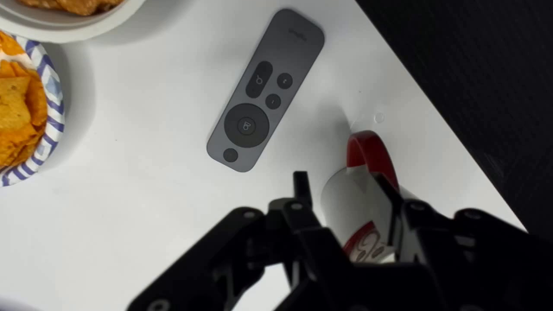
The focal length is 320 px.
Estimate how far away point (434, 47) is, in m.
1.014
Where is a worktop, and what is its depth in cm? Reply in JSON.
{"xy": [164, 216], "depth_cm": 30.8}
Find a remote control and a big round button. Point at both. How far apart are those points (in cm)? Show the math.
Remote control: at (266, 91), depth ≈ 27.2 cm
Big round button: at (246, 125), depth ≈ 28.0 cm
Gap in the image plane ≈ 3.4 cm
Depth gap = 28.0 - 27.2 = 0.8 cm
Distance = sqrt(gap in the image plane^2 + depth gap^2) = sqrt(3.4^2 + 0.8^2) = 3.5 cm
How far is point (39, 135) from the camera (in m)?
0.255
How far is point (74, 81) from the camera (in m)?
0.264
